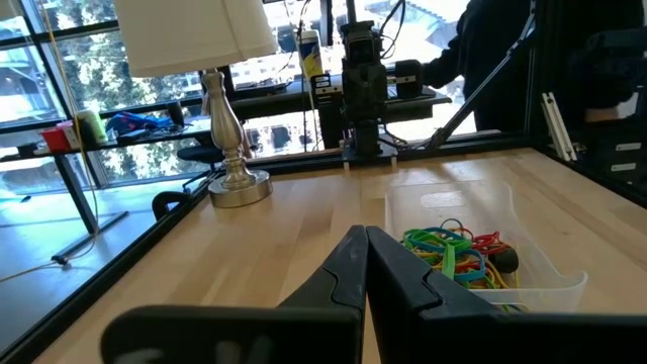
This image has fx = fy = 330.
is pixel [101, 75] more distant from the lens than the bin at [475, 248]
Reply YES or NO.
YES.
